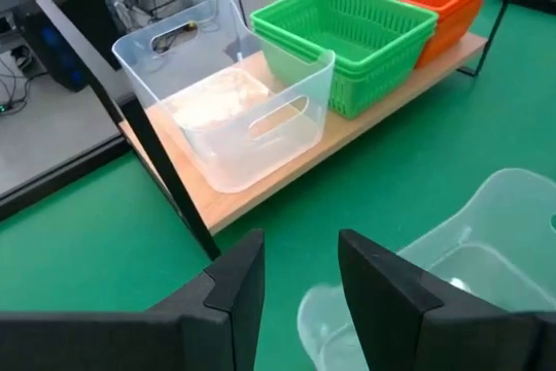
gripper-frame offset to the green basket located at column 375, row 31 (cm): right by 10.5; up by 9.3; forward by 29.6
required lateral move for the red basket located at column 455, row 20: right
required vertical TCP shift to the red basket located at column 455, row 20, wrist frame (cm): up by 10.3
